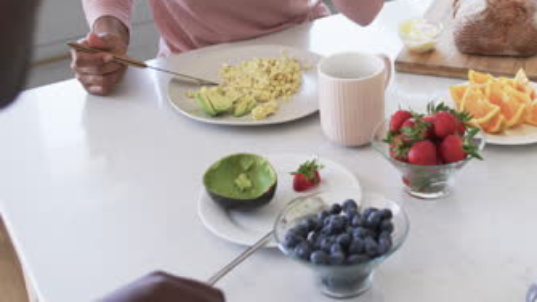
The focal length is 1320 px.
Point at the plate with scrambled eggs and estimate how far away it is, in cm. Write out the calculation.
Pixel: (249, 85)
Opposite edges: (167, 95), (316, 79)
Span in pixels = √((316 - 167)² + (95 - 79)²) = 150 px
True span ≈ 21.8 cm
Depth = focal length · true span / span in pixels = 1320 · 21.8 / 150 = 191.8 cm
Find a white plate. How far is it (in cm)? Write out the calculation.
Pixel: (282, 196)
Opposite edges: (209, 228), (345, 167)
Span in pixels = √((345 - 209)² + (228 - 167)²) = 149 px
True span ≈ 18.3 cm
Depth = focal length · true span / span in pixels = 1320 · 18.3 / 149 = 162.1 cm
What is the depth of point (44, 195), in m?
1.692
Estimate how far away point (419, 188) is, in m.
1.660
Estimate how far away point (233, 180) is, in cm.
166.0
